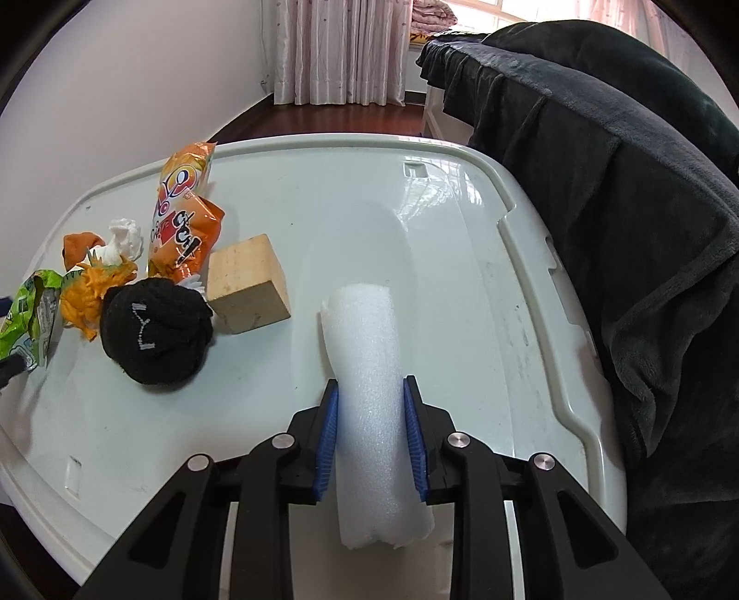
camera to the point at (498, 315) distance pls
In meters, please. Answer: 0.156 m
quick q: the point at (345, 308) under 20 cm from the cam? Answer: Yes
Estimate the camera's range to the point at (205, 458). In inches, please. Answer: 2.4 in
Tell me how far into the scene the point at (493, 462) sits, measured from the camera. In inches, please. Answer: 2.5 in
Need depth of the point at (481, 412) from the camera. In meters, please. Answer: 0.124 m
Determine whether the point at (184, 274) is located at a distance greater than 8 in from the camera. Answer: No
